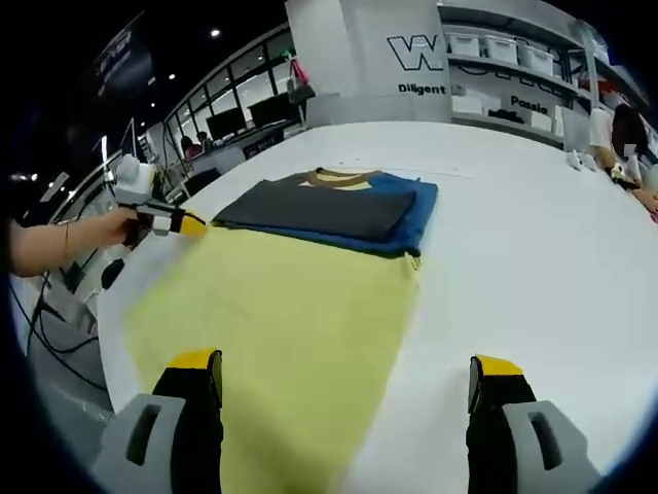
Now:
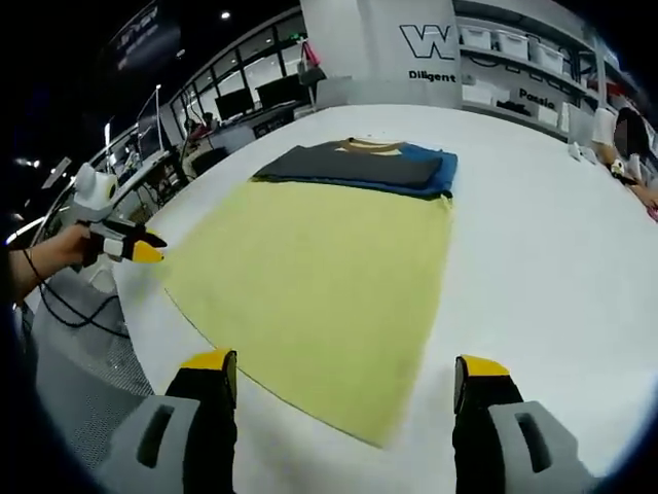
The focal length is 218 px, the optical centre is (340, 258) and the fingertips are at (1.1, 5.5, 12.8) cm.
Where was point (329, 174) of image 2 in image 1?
[284, 222]
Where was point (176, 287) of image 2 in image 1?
[140, 343]
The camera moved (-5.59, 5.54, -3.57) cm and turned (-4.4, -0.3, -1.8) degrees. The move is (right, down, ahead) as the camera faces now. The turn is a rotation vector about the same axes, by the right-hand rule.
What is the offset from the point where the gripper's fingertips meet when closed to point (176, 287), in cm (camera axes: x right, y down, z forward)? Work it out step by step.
In image 1: (140, 343)
Lens distortion: too large to triangulate
Depth by eye: about 21.2 cm
Right of the camera: about -20.5 cm
Down from the camera: about 3.7 cm
From the fingertips = (right, down, depth) - fingertips = (-20.5, 3.7, 21.2) - (1.1, 5.5, 12.8) = (-21.6, -1.8, 8.4) cm
Is that point where the fingertips would close? no
